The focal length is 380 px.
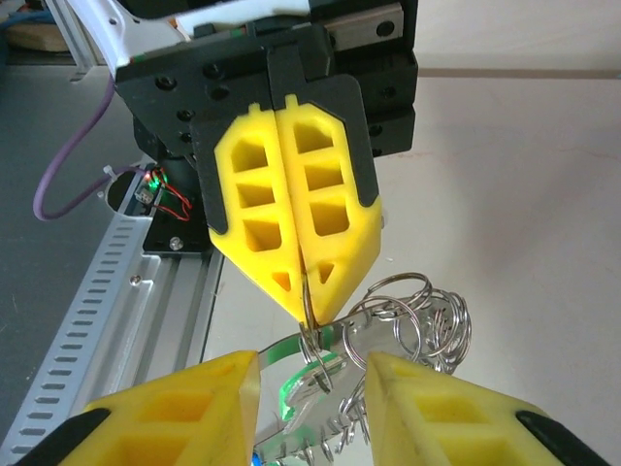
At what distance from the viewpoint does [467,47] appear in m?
0.611

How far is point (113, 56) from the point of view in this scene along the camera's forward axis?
12.47 inches

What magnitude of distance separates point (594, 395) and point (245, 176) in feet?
1.078

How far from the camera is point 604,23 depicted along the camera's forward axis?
577 millimetres

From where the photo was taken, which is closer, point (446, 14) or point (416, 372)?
point (416, 372)

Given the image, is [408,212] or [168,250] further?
[408,212]

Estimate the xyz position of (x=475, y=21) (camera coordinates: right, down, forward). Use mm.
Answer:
(257, -324, 580)

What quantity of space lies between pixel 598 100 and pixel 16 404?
2.519 ft

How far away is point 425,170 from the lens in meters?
0.457

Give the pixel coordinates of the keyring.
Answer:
(419,309)

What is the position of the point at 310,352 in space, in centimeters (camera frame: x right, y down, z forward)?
(0.1, 3.6, 11.4)

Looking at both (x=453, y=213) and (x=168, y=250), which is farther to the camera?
(x=453, y=213)

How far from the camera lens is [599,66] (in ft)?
2.055

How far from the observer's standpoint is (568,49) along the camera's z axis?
0.608 meters

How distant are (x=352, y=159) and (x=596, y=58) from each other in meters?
0.733

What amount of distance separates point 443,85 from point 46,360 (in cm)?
60.2

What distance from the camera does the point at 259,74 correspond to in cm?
12.3

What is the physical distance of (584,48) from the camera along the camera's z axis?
0.606m
